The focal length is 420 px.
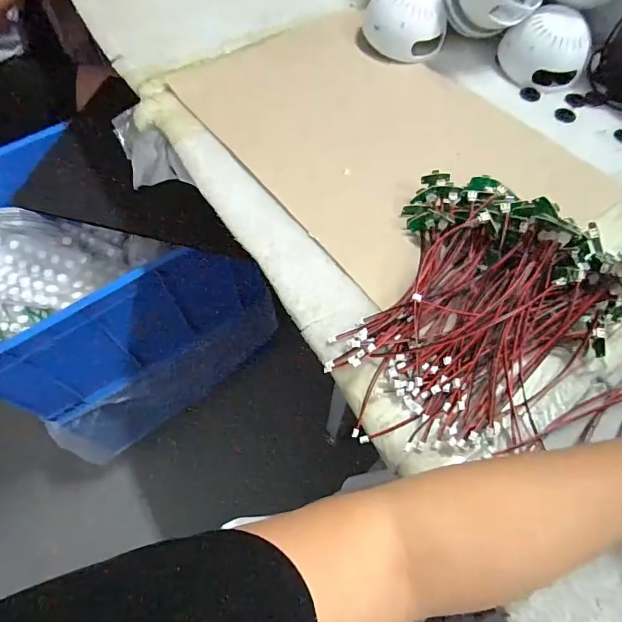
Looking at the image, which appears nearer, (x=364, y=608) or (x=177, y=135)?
(x=364, y=608)

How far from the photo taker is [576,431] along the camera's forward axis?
34.4cm

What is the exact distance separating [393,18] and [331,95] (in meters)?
0.12

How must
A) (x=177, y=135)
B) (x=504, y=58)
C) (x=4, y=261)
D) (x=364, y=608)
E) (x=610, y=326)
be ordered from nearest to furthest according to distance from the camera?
1. (x=364, y=608)
2. (x=610, y=326)
3. (x=177, y=135)
4. (x=504, y=58)
5. (x=4, y=261)

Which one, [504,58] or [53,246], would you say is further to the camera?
[53,246]

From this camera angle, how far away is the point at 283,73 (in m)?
0.59

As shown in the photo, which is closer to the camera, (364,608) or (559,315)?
(364,608)

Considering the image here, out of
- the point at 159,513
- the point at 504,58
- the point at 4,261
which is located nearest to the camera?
the point at 504,58

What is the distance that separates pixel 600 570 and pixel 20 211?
1028 millimetres

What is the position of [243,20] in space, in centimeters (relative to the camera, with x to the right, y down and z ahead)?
(-9.9, -42.7, 62.8)

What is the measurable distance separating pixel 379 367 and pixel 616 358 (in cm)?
21.9

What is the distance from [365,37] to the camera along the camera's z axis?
1.928 ft

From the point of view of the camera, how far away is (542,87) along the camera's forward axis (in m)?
0.56

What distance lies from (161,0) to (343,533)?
0.74 meters

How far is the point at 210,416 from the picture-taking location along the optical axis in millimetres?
1079

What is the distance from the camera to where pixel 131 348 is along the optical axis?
89.4 cm

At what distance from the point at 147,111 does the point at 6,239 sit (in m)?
0.52

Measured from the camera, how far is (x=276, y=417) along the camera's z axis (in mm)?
1095

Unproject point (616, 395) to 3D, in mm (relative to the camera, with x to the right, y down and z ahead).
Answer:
(270, 74, 366)

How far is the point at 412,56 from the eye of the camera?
576 millimetres

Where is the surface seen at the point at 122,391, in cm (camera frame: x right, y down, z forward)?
(-42.1, 18.1, 94.4)

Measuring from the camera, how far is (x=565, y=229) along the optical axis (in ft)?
1.11

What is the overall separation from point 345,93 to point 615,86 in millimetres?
344
